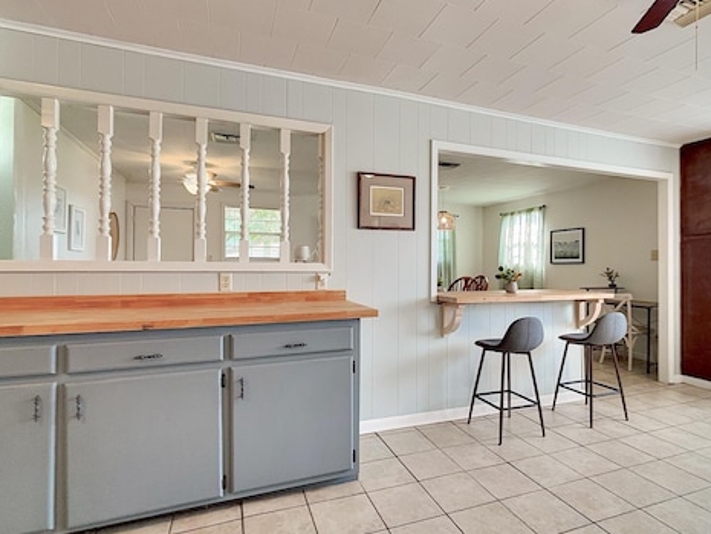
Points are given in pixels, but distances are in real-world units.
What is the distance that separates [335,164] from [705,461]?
3.06m

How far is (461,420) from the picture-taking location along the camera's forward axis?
10.3 feet

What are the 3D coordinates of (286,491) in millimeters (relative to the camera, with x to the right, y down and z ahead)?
(-356, 1205, 2191)

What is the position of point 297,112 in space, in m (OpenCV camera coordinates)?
(-0.38, -1.04, 2.73)

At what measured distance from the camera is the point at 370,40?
2.26m

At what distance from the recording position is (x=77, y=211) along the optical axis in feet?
13.2

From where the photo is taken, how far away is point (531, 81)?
8.72ft

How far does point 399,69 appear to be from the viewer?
8.47 feet

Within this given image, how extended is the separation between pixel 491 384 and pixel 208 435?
227cm

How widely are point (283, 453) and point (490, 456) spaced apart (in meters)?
1.32

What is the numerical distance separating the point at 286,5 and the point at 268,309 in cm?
154

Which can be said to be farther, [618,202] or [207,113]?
[618,202]

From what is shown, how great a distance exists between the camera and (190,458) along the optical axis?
1.96m

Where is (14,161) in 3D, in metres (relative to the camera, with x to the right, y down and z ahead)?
(-2.29, -0.72, 2.90)

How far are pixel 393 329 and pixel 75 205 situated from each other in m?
3.25

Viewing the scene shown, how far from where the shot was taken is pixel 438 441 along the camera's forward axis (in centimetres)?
276

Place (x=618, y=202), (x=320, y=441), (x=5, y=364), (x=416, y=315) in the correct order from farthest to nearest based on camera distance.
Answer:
(x=618, y=202)
(x=416, y=315)
(x=320, y=441)
(x=5, y=364)

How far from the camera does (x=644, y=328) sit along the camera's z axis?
15.9 ft

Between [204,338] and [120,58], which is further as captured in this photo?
[120,58]

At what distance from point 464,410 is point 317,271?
165 cm

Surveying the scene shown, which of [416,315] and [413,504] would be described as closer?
[413,504]

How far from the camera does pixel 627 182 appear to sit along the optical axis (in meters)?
5.12

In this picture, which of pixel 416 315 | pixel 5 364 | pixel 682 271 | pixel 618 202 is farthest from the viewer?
pixel 618 202
